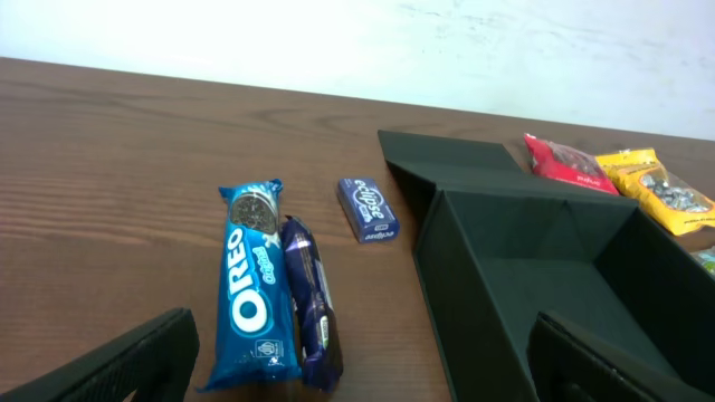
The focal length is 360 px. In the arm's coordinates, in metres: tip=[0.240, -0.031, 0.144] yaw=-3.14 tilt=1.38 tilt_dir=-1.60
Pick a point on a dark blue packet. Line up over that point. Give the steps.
Dark blue packet: pixel (307, 302)
Where the gripper would land: below the picture
Gap right in the picture ≈ -0.014 m
Gap up in the picture ≈ 0.104 m
Picture right, in the arm's axes = (cos(yaw), sin(yaw)) = (cos(-3.14), sin(-3.14)) = (-1.000, -0.002)
Picture up, in the arm's axes = (-sin(yaw), cos(yaw)) = (0.002, -1.000)
Move = gap right × picture right + gap up × picture up = -0.014 × (-1.000, -0.002) + 0.104 × (0.002, -1.000) = (0.014, -0.104) m
New position = tip + move = (0.240, -0.031) + (0.014, -0.104) = (0.254, -0.135) m
Length of the move = √(0.014² + (-0.104)²) = 0.105 m
Already lined up (within 0.02 m)? 0.105 ≥ 0.02, so no
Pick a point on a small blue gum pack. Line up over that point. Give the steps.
Small blue gum pack: pixel (368, 209)
Where the gripper would land: below the picture
Gap right in the picture ≈ 0.030 m
Gap up in the picture ≈ 0.218 m
Picture right, in the arm's axes = (cos(yaw), sin(yaw)) = (cos(-3.14), sin(-3.14)) = (-1.000, -0.002)
Picture up, in the arm's axes = (-sin(yaw), cos(yaw)) = (0.002, -1.000)
Move = gap right × picture right + gap up × picture up = 0.030 × (-1.000, -0.002) + 0.218 × (0.002, -1.000) = (-0.030, -0.218) m
New position = tip + move = (0.240, -0.031) + (-0.030, -0.218) = (0.210, -0.249) m
Length of the move = √((-0.030)² + (-0.218)²) = 0.220 m
Already lined up (within 0.02 m)? 0.220 ≥ 0.02, so no
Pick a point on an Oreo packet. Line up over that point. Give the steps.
Oreo packet: pixel (255, 290)
Where the gripper would land: below the picture
Gap right in the picture ≈ -0.049 m
Gap up in the picture ≈ 0.098 m
Picture right, in the arm's axes = (cos(yaw), sin(yaw)) = (cos(-3.14), sin(-3.14)) = (-1.000, -0.002)
Picture up, in the arm's axes = (-sin(yaw), cos(yaw)) = (0.002, -1.000)
Move = gap right × picture right + gap up × picture up = -0.049 × (-1.000, -0.002) + 0.098 × (0.002, -1.000) = (0.049, -0.098) m
New position = tip + move = (0.240, -0.031) + (0.049, -0.098) = (0.289, -0.129) m
Length of the move = √(0.049² + (-0.098)²) = 0.110 m
Already lined up (within 0.02 m)? 0.110 ≥ 0.02, so no
